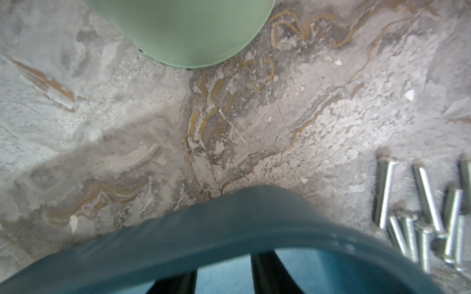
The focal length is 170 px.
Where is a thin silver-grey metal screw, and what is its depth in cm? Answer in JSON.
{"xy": [386, 163], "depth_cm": 9.7}
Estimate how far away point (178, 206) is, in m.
0.116
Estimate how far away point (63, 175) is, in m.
0.119
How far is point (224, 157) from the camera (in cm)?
11.0
